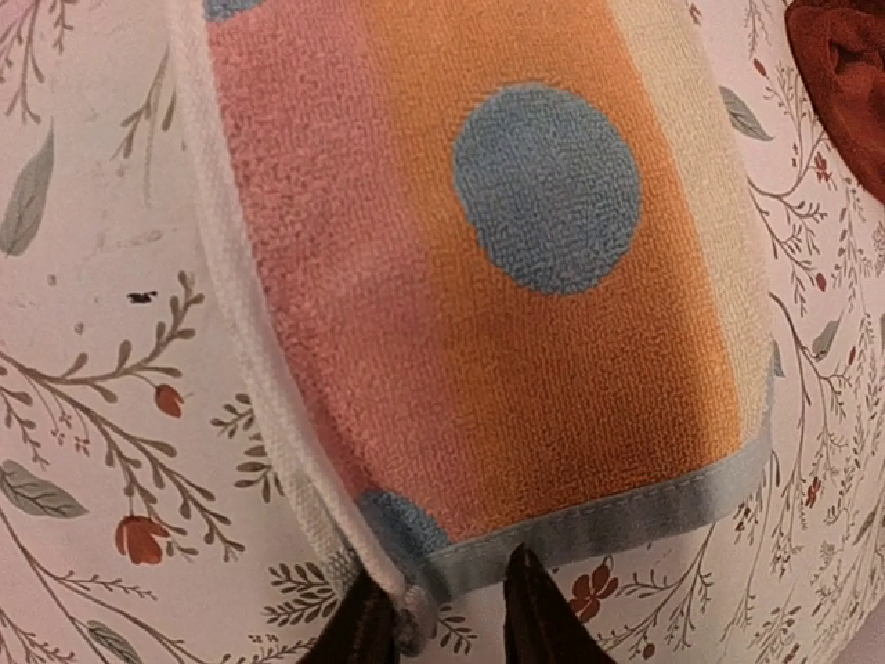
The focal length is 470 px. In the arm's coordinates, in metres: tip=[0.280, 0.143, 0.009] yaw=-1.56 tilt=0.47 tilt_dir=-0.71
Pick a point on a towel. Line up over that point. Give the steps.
Towel: at (487, 270)
Going straight down, the gripper lands at: (444, 559)
Error right in the picture ≈ 0.011 m
Error up in the picture ≈ 0.064 m
Picture right, in the arm's axes = (cos(yaw), sin(yaw)) = (cos(-1.56), sin(-1.56)) = (0.011, -1.000)
Picture up, in the arm's axes = (-sin(yaw), cos(yaw)) = (1.000, 0.011)
Move = error right × picture right + error up × picture up = 0.011 × (0.011, -1.000) + 0.064 × (1.000, 0.011) = (0.064, -0.010) m
Goal = tip + move = (0.280, 0.143) + (0.064, -0.010) = (0.344, 0.133) m
Length of the move = √(0.064² + (-0.010)²) = 0.065 m
Lined up before the move (within 0.02 m)? 0.065 ≥ 0.02, so no
